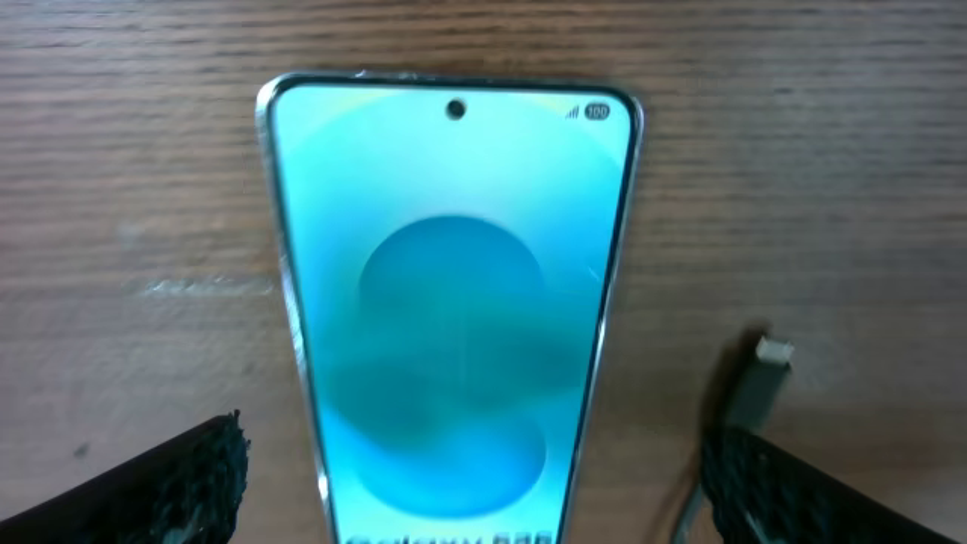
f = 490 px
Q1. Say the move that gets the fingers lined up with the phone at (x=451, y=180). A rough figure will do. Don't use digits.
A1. six millimetres to the left, forty-six millimetres up

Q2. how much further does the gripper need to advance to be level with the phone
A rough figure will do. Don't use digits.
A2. twenty-three millimetres

